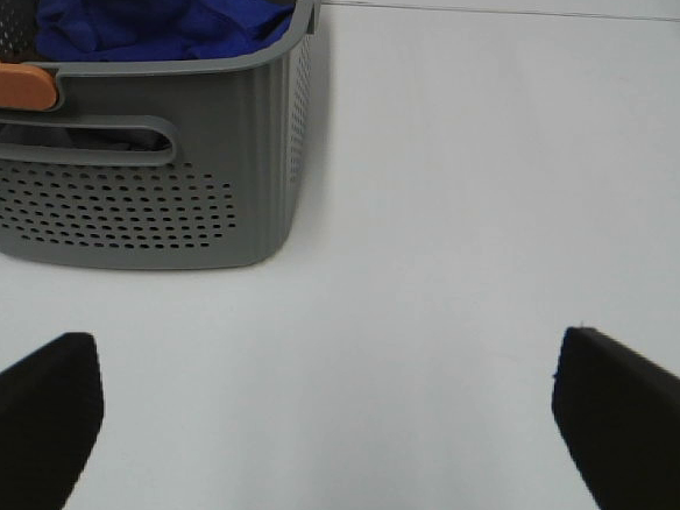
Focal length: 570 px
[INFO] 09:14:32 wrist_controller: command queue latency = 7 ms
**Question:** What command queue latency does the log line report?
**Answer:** The log line reports a command queue latency of 7 ms.

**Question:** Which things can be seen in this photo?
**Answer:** The photo shows a grey perforated basket, blue fabric, an orange piece at the basket's rim, a white surface and two black gripper fingers.

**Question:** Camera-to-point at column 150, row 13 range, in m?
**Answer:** 0.46 meters

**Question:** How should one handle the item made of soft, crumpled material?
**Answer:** It should be pinched gently at a raised fold and lifted slowly so that it does not snag.

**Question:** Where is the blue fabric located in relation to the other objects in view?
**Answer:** The blue fabric is inside the grey perforated basket.

